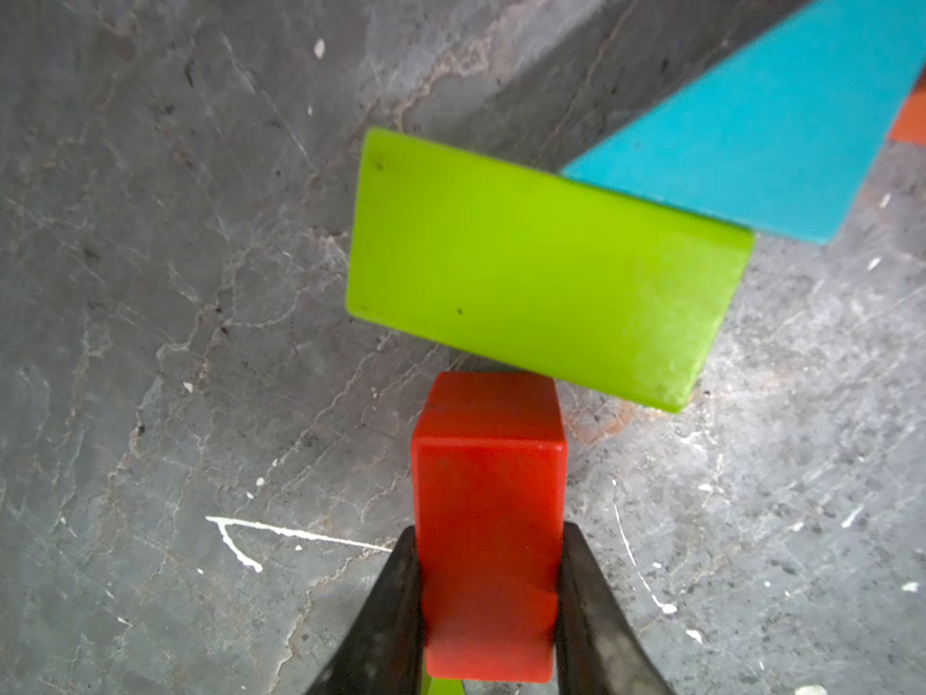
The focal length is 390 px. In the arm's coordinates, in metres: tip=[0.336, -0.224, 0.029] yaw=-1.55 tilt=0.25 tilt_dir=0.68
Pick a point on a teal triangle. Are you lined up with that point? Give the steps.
Teal triangle: pixel (778, 132)
Spot straight below the gripper: (490, 556)
Gap right in the image ≈ 0.041 m
Gap up in the image ≈ 0.085 m
Image right, in the arm's axes = (cos(yaw), sin(yaw)) = (cos(-1.55), sin(-1.55)) = (0.021, -1.000)
Image up, in the arm's axes = (-sin(yaw), cos(yaw)) = (1.000, 0.021)
Move = gap right * image right + gap up * image up = 0.041 * (0.021, -1.000) + 0.085 * (1.000, 0.021) = (0.086, -0.039) m
New position = tip + move = (0.336, -0.224) + (0.086, -0.039) = (0.422, -0.263) m
Length of the move = sqrt(0.086^2 + (-0.039)^2) = 0.094 m
Lined up (within 0.02 m)? 0.094 >= 0.02, so no
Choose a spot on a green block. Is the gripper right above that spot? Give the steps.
Green block: pixel (537, 264)
Spot straight below the gripper: (490, 556)
Gap right in the image ≈ 0.009 m
Gap up in the image ≈ 0.069 m
Image right, in the arm's axes = (cos(yaw), sin(yaw)) = (cos(-1.55), sin(-1.55)) = (0.021, -1.000)
Image up, in the arm's axes = (-sin(yaw), cos(yaw)) = (1.000, 0.021)
Move = gap right * image right + gap up * image up = 0.009 * (0.021, -1.000) + 0.069 * (1.000, 0.021) = (0.069, -0.008) m
New position = tip + move = (0.336, -0.224) + (0.069, -0.008) = (0.405, -0.232) m
Length of the move = sqrt(0.069^2 + (-0.008)^2) = 0.069 m
Lined up (within 0.02 m)? 0.069 >= 0.02, so no
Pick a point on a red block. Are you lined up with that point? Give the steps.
Red block: pixel (488, 446)
Spot straight below the gripper: (490, 556)
Gap right in the image ≈ 0.002 m
Gap up in the image ≈ 0.037 m
Image right, in the arm's axes = (cos(yaw), sin(yaw)) = (cos(-1.55), sin(-1.55)) = (0.021, -1.000)
Image up, in the arm's axes = (-sin(yaw), cos(yaw)) = (1.000, 0.021)
Move = gap right * image right + gap up * image up = 0.002 * (0.021, -1.000) + 0.037 * (1.000, 0.021) = (0.037, -0.001) m
New position = tip + move = (0.336, -0.224) + (0.037, -0.001) = (0.373, -0.225) m
Length of the move = sqrt(0.037^2 + (-0.001)^2) = 0.037 m
Lined up (within 0.02 m)? 0.037 >= 0.02, so no
